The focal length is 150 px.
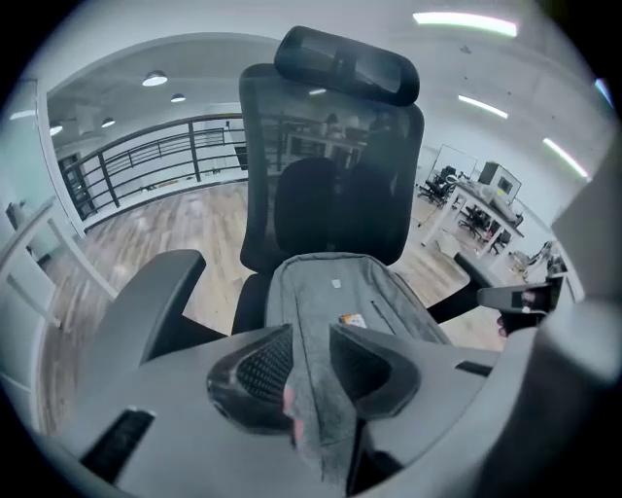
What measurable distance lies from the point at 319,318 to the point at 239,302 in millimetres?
179

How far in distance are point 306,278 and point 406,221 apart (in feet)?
1.08

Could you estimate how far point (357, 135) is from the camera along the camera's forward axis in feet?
0.95

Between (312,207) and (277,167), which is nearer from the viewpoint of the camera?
(277,167)

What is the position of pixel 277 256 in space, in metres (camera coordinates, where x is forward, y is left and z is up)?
(0.360, 0.084, -0.011)

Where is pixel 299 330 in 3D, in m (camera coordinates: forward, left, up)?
(0.236, 0.020, -0.135)

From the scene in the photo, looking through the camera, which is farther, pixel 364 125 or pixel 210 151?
pixel 210 151

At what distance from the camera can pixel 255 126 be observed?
0.24m

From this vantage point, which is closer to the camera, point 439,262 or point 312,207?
point 312,207

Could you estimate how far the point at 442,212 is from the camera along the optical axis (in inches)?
46.65

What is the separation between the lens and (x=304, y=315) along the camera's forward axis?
10.30 inches

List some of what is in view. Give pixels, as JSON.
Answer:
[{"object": "railing", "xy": [146, 160]}]

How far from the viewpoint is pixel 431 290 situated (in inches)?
38.54

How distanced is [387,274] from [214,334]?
40.0 centimetres

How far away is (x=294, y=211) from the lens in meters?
0.32

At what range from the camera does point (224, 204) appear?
1404mm

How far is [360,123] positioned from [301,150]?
0.17 meters

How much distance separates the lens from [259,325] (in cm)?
26.1
